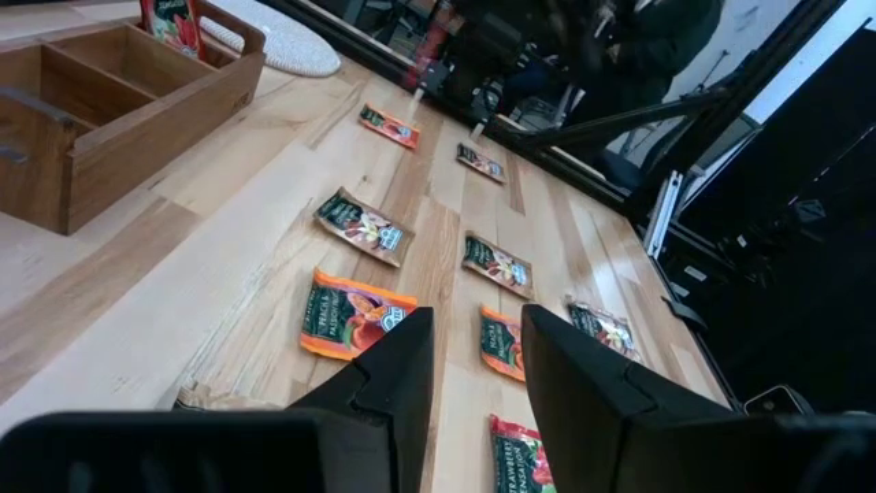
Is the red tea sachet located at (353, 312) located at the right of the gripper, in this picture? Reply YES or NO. NO
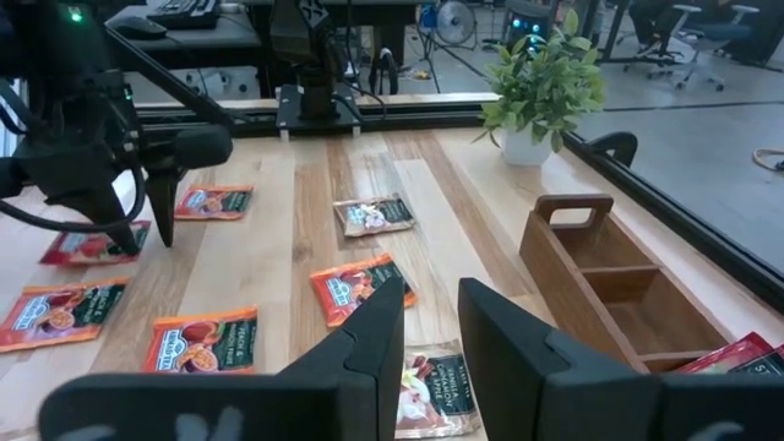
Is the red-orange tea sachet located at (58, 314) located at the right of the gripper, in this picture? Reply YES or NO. NO
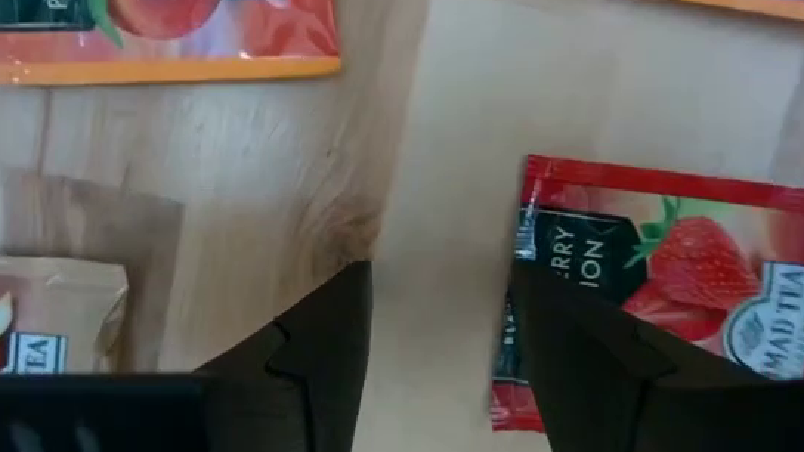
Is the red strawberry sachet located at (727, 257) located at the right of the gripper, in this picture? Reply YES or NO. YES
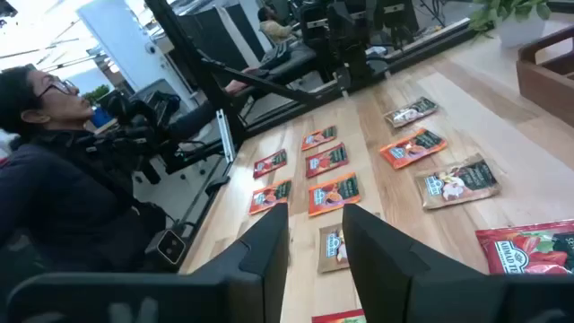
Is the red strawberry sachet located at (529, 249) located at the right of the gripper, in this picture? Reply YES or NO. YES
